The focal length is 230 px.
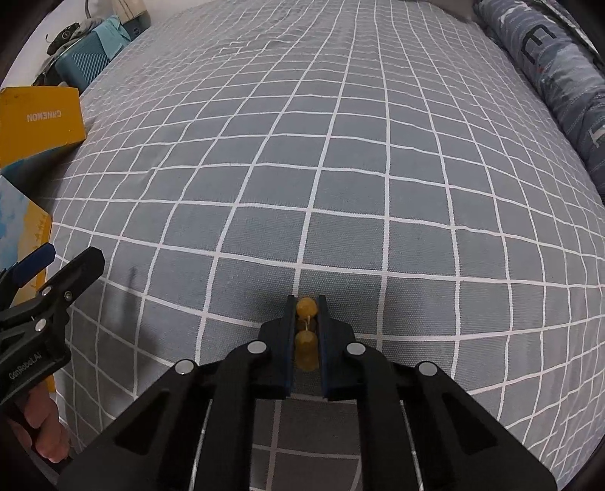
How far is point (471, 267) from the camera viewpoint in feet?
0.41

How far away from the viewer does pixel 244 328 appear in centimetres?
11.8

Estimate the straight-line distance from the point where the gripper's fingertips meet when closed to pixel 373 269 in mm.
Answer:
42

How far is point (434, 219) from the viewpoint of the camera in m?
0.14

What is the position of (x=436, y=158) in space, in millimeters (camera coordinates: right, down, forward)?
(107, -74, 166)

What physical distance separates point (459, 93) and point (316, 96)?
0.22m

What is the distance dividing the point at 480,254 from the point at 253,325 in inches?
6.04

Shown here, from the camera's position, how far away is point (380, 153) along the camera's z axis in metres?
0.17

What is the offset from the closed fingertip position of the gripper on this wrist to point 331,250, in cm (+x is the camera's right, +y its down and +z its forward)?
(1.2, -3.4, 0.6)

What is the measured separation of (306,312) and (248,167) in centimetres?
11.9

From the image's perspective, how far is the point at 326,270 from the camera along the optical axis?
0.13 meters

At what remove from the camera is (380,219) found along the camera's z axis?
0.14m

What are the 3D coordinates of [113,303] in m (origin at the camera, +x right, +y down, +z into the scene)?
(-0.146, 0.043, 0.124)

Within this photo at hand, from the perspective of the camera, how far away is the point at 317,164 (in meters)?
0.16

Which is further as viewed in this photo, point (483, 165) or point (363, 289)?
point (483, 165)

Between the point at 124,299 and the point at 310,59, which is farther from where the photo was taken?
the point at 310,59

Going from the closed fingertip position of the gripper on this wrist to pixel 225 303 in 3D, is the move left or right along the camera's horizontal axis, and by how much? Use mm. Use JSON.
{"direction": "left", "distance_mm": 49}

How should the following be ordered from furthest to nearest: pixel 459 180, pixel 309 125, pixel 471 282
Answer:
pixel 309 125, pixel 459 180, pixel 471 282

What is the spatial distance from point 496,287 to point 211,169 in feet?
0.75

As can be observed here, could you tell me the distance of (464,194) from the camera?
149 mm

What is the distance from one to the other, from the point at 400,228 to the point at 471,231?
0.188 ft

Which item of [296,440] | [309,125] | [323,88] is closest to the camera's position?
[296,440]

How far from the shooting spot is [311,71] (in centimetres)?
23.7

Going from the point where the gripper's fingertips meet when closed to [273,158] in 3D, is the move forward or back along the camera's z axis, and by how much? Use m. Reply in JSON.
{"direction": "forward", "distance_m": 0.038}

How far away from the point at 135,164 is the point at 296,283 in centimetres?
20.9

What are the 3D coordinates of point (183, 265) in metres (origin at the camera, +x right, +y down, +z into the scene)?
(-0.080, 0.012, 0.134)

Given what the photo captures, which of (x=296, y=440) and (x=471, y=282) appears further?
(x=471, y=282)
